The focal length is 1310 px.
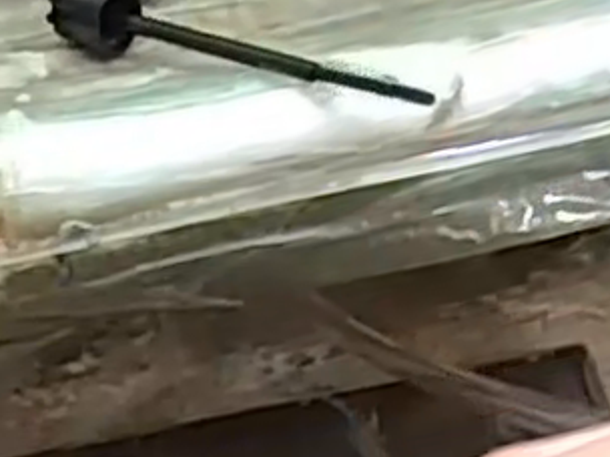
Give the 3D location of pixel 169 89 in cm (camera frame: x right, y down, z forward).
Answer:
(-2.6, -2.7, 25.1)

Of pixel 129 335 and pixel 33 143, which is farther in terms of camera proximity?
pixel 129 335

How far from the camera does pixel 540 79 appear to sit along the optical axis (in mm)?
270

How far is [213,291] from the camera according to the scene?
0.836 feet

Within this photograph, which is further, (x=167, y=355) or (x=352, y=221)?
(x=167, y=355)

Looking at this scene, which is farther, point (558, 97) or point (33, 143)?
point (558, 97)

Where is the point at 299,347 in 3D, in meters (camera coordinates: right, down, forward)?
(-0.001, 0.031, 0.346)

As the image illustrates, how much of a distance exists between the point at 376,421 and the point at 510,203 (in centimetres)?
7.9

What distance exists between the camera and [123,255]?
0.242m

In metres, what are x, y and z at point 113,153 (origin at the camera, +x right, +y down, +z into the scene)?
(-0.035, -0.014, 0.238)

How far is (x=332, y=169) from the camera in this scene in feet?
0.833

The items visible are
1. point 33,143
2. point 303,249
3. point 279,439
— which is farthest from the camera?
point 279,439

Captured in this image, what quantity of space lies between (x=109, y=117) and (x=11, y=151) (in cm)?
2.0

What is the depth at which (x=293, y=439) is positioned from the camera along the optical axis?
31.8cm

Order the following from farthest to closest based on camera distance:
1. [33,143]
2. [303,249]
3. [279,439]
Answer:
[279,439] > [303,249] > [33,143]

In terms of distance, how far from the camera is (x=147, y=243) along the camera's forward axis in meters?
0.243

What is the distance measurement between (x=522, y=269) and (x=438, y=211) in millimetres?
119

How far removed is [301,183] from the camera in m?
0.252

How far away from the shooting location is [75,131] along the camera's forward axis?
0.237 m

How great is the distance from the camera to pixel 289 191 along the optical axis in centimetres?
25.1

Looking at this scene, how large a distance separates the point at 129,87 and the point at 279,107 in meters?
0.031

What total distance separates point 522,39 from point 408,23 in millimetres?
31

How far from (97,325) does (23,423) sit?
3.2 centimetres
